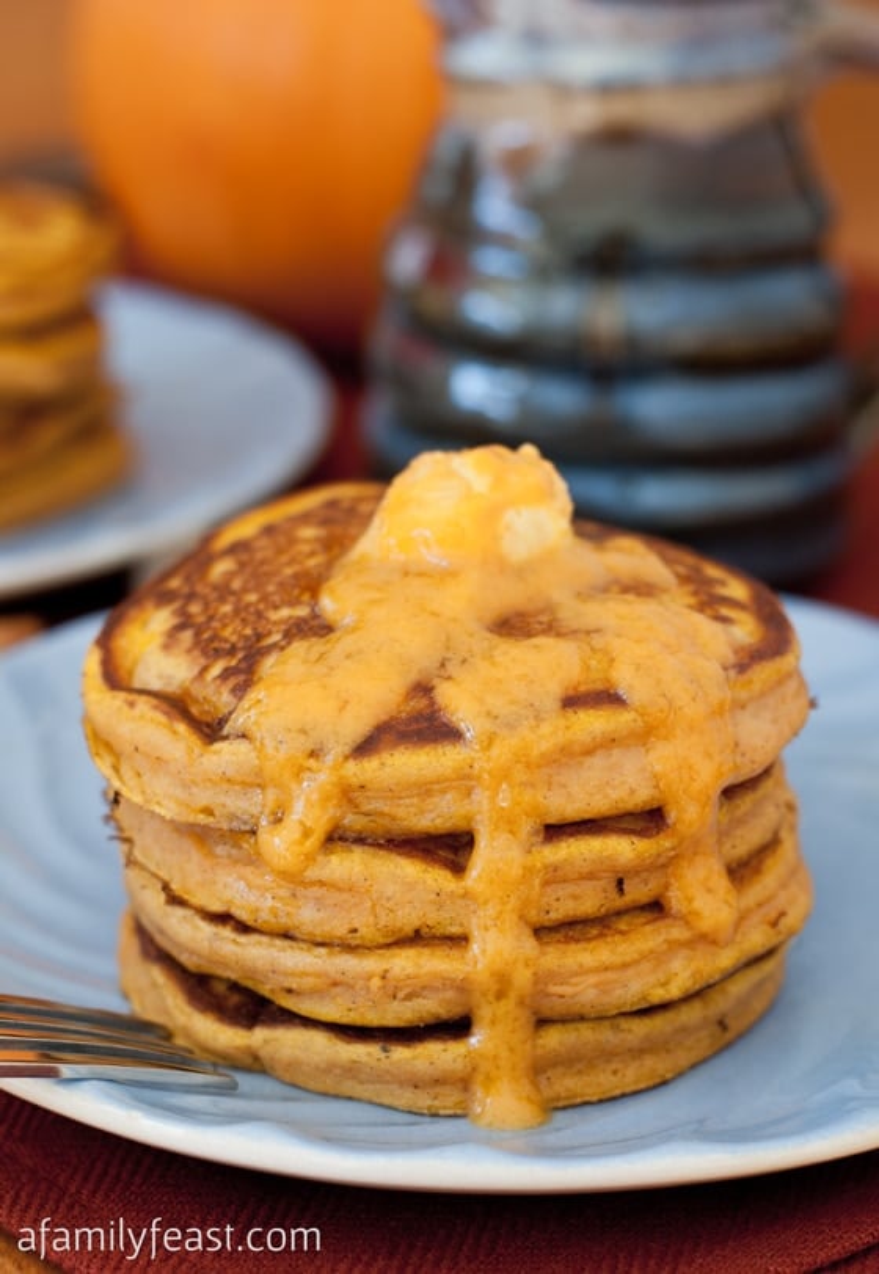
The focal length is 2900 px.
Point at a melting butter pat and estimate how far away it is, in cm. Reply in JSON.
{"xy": [471, 510], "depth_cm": 41.5}
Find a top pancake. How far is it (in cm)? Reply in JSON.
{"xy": [416, 747], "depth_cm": 38.6}
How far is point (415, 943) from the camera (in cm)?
39.3
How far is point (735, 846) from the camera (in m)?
0.41
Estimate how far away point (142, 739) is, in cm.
40.4
